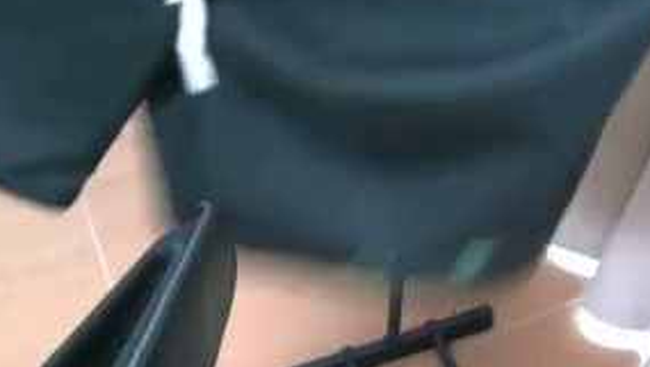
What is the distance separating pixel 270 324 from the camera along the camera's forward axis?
4.731ft

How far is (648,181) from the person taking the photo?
3.921 feet

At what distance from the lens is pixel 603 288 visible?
139.0 cm

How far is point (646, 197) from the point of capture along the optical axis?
1215 millimetres

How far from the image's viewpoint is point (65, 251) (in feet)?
4.95

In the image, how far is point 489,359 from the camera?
4.506ft

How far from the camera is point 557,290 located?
148.9 centimetres

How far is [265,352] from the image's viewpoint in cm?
139.8
